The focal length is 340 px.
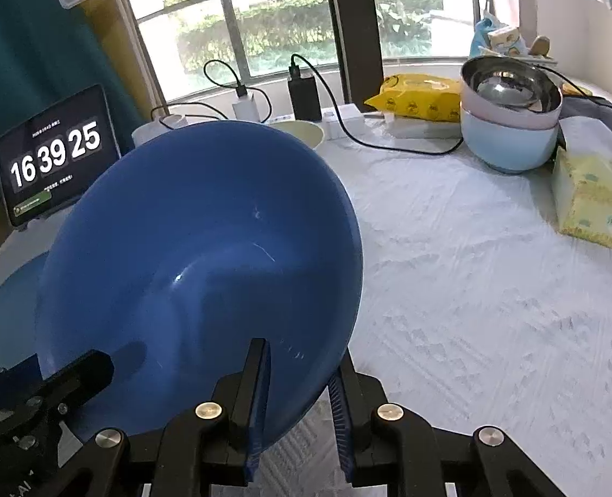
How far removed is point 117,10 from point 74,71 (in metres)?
0.133

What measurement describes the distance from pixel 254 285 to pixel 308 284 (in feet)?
0.129

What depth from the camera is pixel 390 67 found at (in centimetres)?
179.5

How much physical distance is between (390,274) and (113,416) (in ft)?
0.694

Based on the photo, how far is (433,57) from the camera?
72.78 inches

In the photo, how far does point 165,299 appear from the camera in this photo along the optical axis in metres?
0.190

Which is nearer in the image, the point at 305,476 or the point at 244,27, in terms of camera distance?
the point at 305,476

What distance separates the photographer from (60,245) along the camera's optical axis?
151mm

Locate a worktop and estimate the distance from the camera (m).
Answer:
[492,318], 0.204 m

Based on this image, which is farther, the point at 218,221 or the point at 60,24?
the point at 60,24

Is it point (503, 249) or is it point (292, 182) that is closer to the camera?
point (292, 182)

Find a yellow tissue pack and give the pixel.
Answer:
(606, 203)

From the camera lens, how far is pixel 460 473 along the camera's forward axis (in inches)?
2.44

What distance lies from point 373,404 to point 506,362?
0.148m

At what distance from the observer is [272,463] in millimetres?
161

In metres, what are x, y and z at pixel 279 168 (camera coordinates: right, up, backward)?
(-0.013, 0.040, -0.163)

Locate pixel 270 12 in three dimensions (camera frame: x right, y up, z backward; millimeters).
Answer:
(-196, 1371, -1580)

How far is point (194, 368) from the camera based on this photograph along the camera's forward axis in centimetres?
16.7

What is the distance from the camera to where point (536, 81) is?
0.911ft
